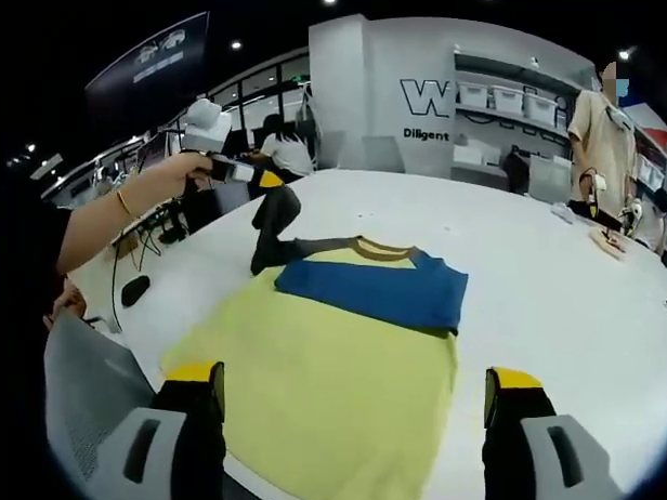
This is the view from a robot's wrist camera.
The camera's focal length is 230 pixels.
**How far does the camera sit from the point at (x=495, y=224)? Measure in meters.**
0.525 meters

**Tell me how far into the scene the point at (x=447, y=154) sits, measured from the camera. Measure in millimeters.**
2216 millimeters

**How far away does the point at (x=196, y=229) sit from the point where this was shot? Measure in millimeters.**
2388 millimeters

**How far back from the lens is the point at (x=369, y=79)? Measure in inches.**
81.1 inches

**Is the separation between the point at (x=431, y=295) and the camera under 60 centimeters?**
Yep

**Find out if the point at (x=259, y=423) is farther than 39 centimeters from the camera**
Nope

